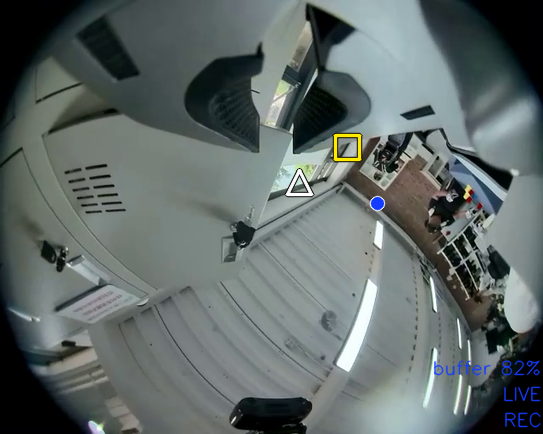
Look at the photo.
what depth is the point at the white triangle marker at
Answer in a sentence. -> The image puts the point at the white triangle marker at a depth of 8.3ft.
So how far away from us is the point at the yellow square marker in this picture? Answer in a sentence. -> In this image, the depth of the point at the yellow square marker is roughly 9.2ft.
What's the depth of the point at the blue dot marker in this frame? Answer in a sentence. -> In camera coordinates, the point at the blue dot marker has a depth of 11.4ft.
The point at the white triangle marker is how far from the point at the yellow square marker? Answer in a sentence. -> Going straight from the point at the yellow square marker to the point at the white triangle marker covers 5.8ft.
